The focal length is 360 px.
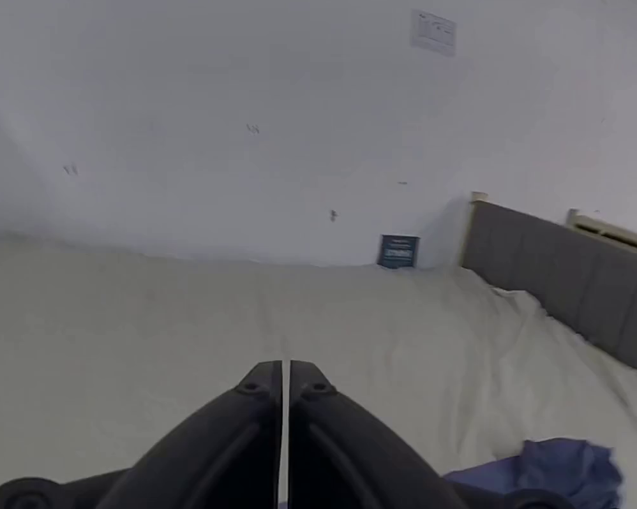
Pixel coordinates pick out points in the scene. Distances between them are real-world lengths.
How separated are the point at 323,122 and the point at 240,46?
40.0cm

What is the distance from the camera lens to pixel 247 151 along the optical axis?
3.912 feet

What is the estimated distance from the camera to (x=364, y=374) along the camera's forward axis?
2.251ft

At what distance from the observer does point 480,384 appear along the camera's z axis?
67.5 centimetres

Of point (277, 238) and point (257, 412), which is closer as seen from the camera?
point (257, 412)

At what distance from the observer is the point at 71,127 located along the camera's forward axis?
99.4 cm

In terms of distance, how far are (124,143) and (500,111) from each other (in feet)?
5.123

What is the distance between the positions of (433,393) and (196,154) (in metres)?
1.010

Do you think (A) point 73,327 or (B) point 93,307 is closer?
(A) point 73,327

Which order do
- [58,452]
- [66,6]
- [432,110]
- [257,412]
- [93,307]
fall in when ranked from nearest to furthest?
1. [257,412]
2. [58,452]
3. [93,307]
4. [66,6]
5. [432,110]

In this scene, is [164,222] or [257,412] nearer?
[257,412]

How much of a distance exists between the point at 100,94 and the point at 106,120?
9.8 cm

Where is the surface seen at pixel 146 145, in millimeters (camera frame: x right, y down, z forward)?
(-581, -361, 1091)

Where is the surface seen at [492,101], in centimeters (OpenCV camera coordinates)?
(78.8, -65.8, 139.8)

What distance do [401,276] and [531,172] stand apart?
0.940 m

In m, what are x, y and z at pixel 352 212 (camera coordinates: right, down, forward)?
(0.129, -0.158, 1.369)

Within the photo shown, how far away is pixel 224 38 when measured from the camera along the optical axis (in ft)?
3.443

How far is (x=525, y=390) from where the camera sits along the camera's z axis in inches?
26.02

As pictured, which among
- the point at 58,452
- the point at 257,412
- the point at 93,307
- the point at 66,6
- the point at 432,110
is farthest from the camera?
the point at 432,110

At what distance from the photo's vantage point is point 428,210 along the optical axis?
1.461 meters

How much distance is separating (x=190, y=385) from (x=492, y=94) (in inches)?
62.35

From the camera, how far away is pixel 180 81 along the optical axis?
1056 mm

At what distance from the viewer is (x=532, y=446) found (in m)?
0.483
